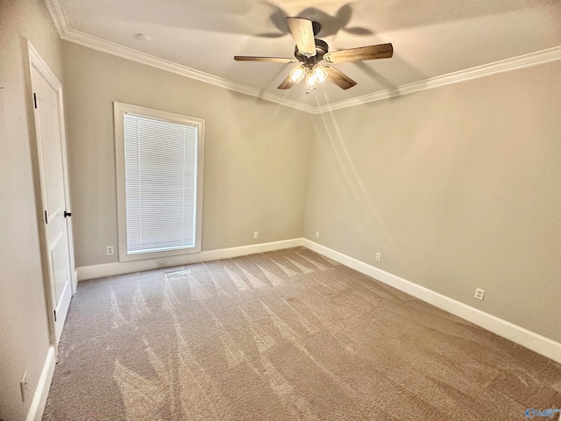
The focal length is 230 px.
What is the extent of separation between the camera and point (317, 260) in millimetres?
4020

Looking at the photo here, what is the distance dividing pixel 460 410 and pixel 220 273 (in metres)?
2.73

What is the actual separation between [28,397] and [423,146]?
401 cm

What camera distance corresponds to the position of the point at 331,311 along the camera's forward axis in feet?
8.48

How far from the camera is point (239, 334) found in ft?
6.98

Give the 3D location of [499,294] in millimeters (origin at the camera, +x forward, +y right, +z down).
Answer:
(2400, 2264, 867)

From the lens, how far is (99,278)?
2854 mm

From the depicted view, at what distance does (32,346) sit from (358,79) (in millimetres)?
3775

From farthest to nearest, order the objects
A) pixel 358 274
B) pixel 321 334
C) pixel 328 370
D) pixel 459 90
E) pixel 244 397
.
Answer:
pixel 358 274 → pixel 459 90 → pixel 321 334 → pixel 328 370 → pixel 244 397

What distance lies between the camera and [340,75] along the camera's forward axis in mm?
2100

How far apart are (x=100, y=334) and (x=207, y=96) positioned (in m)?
2.98

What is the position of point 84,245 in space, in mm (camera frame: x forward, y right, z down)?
(2734, -2310, 408)

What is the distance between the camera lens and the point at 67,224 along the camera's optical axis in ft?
7.80

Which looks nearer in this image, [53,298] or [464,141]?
[53,298]

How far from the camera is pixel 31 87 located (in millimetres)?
1452

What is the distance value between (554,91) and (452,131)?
77cm

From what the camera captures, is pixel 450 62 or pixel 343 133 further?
pixel 343 133

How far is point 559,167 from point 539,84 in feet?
2.58

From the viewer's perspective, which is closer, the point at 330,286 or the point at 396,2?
the point at 396,2

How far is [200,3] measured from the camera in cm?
177

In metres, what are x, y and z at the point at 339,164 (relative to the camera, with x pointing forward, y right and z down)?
(3.98, 1.02, -0.79)

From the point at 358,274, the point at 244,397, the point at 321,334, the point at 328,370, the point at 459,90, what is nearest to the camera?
the point at 244,397

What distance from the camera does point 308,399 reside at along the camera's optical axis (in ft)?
5.14
